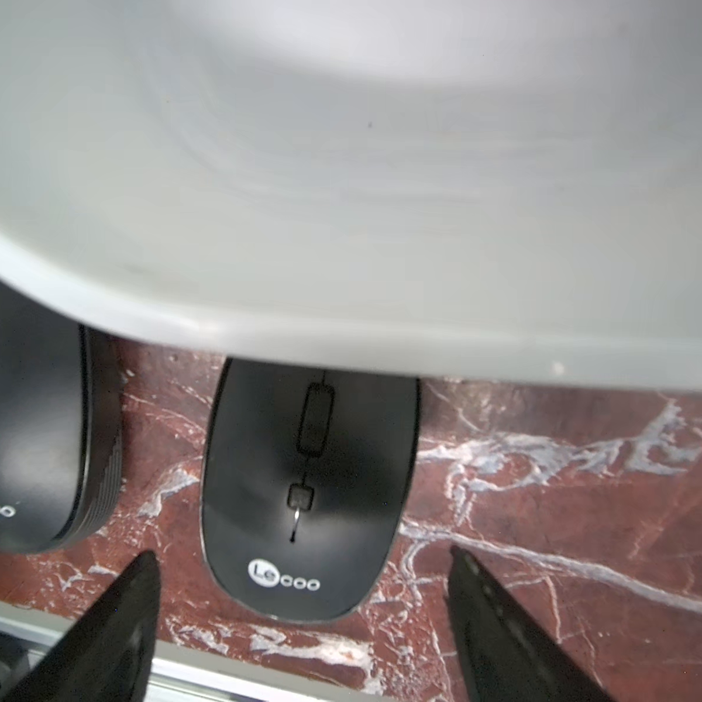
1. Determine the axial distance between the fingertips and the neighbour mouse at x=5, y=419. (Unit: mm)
About 24mm, forward only.
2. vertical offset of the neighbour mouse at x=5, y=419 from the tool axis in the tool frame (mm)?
Go 24mm up.
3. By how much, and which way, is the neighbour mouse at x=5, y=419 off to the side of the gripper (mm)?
82mm left.
